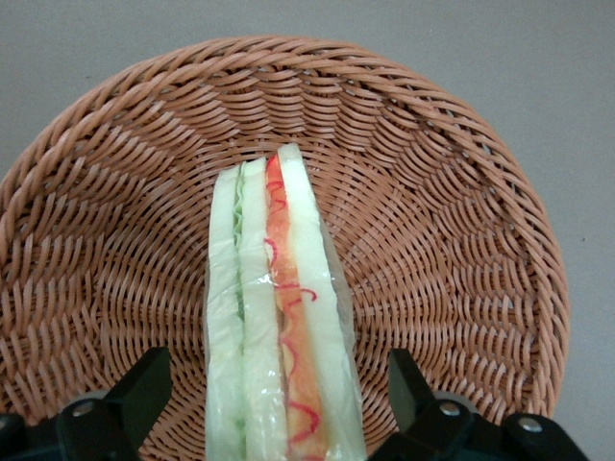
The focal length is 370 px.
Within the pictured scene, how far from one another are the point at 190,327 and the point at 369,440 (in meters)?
0.14

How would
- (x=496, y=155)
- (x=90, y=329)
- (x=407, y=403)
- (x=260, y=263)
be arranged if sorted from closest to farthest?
1. (x=407, y=403)
2. (x=260, y=263)
3. (x=496, y=155)
4. (x=90, y=329)

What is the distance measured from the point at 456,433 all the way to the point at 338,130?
0.510 feet

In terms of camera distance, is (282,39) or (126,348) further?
(126,348)

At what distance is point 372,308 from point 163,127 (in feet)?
0.51

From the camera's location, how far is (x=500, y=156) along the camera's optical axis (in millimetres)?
175

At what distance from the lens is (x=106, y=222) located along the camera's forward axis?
209 mm

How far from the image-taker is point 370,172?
21.8cm

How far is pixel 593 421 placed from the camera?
0.852 ft

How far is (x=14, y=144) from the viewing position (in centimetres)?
21.7

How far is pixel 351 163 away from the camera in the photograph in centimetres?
21.6

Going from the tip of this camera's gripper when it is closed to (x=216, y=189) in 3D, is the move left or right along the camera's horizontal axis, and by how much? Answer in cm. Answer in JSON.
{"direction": "left", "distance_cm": 3.2}

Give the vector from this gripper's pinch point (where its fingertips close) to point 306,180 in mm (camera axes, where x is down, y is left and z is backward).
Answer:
(-78, -10, -8)

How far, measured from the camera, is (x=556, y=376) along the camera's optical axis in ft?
0.61

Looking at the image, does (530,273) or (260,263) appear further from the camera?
(530,273)

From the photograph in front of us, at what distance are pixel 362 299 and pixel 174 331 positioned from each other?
11.5 cm

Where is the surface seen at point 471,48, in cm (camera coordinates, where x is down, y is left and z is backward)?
(-11.4, -9.8, -22.6)

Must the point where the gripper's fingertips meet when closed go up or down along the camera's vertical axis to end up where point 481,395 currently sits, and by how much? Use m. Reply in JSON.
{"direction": "down", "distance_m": 0.039}

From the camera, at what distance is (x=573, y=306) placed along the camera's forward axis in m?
0.25

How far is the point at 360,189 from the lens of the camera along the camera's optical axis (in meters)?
0.22

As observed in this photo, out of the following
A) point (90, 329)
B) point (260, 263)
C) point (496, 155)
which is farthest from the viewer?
point (90, 329)

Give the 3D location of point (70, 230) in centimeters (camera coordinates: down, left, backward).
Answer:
(-0.2, 12.5, -19.4)

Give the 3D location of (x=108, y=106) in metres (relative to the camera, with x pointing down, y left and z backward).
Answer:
(-0.057, 0.090, -0.164)

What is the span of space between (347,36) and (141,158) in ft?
0.45

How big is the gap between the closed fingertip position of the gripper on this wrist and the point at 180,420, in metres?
0.11

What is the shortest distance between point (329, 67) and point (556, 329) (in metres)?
0.17

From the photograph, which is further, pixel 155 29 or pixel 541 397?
pixel 155 29
